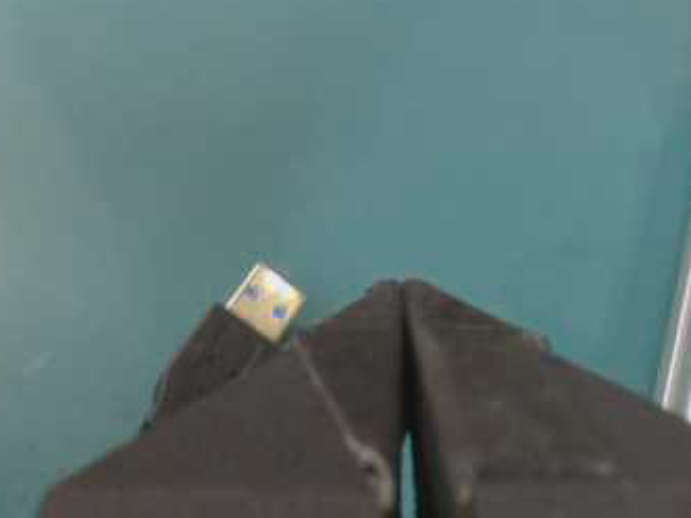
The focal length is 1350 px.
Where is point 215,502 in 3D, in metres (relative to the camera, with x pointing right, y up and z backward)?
(-0.007, -0.014, -0.077)

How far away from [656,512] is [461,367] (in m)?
0.035

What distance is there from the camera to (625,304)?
27.4 centimetres

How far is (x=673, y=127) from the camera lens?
30.7 centimetres

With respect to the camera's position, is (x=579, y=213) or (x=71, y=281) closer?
(x=71, y=281)

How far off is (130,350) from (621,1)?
15.7 centimetres

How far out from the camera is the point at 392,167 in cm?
28.8

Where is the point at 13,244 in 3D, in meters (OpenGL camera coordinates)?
(-0.064, 0.003, -0.261)

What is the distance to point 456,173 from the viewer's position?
0.289 m

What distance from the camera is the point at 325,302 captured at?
0.264 m

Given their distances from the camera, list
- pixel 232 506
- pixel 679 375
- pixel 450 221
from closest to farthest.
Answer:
pixel 232 506
pixel 679 375
pixel 450 221

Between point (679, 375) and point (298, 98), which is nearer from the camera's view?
point (679, 375)

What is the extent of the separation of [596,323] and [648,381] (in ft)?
0.052

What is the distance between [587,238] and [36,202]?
4.45 inches

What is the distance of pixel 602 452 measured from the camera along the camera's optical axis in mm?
86

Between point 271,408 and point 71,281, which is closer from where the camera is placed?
point 271,408

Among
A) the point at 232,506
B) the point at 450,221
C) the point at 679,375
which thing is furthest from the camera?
the point at 450,221

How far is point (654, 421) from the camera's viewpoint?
0.303 ft

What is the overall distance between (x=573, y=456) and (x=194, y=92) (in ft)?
0.716

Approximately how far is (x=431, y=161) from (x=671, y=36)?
3.05 inches

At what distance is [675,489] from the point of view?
7.9 cm

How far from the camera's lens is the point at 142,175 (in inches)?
10.88

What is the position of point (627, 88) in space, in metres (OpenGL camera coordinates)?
(0.065, 0.040, -0.313)
